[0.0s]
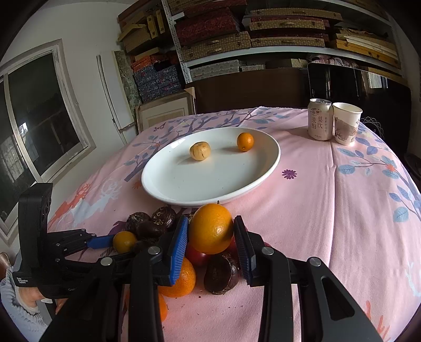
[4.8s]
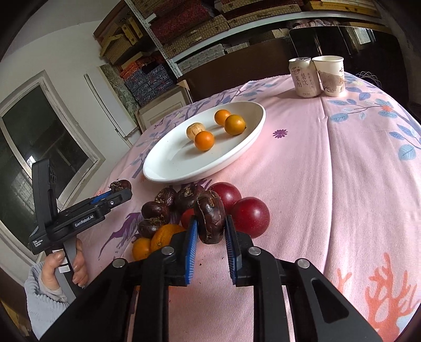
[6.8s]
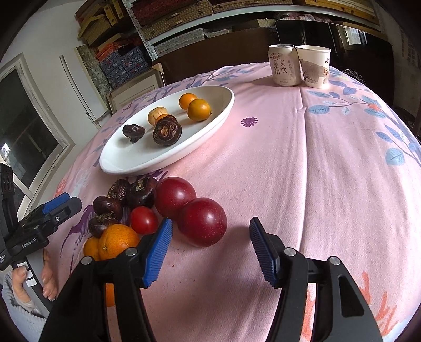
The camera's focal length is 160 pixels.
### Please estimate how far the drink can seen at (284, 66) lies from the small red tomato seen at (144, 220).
approx. 344 millimeters

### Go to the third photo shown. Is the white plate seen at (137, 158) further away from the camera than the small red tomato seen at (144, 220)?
yes

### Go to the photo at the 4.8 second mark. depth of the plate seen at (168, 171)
approx. 297 millimeters

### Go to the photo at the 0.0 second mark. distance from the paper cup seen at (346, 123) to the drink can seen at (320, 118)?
approx. 63 millimeters

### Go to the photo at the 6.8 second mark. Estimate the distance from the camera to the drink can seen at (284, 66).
approx. 235 millimeters

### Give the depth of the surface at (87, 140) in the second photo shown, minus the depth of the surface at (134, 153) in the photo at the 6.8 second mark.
824 millimeters

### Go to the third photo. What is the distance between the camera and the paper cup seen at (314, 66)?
approx. 196 millimeters

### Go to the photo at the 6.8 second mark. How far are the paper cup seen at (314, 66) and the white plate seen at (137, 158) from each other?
approx. 357 millimeters

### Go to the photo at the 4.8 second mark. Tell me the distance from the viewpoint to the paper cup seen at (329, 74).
approx. 205 millimeters

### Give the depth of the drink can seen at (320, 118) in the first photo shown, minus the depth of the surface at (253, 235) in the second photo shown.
141 millimeters

